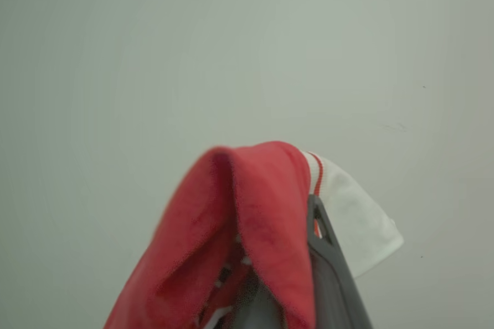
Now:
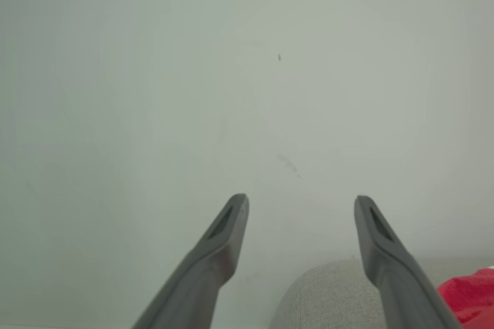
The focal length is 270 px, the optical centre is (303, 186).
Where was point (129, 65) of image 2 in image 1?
[65, 215]
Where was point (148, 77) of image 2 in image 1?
[79, 225]
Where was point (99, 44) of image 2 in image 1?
[42, 198]
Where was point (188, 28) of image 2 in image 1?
[119, 193]
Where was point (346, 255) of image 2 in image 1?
out of view
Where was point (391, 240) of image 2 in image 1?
on the gripper
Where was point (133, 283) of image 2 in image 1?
out of view
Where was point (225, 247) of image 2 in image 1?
on the gripper
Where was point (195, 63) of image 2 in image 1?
[121, 218]
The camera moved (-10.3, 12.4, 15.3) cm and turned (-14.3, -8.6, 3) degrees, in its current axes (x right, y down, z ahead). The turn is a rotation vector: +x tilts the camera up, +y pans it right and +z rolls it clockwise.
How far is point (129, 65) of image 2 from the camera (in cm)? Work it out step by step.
Match in image 1: (65, 215)
Lens distortion: too large to triangulate
Depth ≈ 38.7 cm
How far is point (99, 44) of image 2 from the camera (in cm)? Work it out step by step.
Match in image 1: (42, 198)
Lens distortion: too large to triangulate
Depth ≈ 37.6 cm
